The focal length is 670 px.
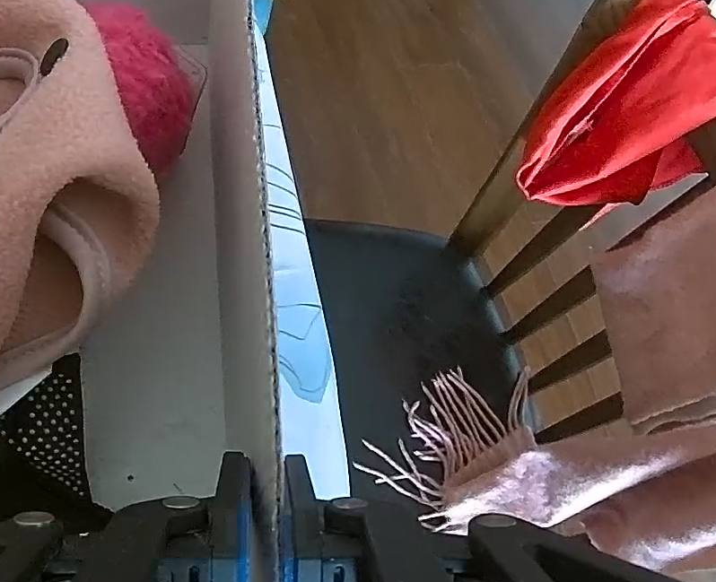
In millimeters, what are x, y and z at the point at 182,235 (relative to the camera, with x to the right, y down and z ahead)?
(-63, -21, 236)

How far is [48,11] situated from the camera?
157 millimetres

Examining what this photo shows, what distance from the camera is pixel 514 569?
0.073 meters

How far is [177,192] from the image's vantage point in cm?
24.4

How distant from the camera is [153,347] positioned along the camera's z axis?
0.215 m

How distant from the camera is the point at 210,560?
86 millimetres

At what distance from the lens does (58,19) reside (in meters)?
0.157

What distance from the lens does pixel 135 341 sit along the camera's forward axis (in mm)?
216

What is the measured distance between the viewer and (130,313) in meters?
0.220

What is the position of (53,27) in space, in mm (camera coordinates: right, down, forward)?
(-81, -74, 158)

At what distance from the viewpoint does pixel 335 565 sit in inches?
3.54
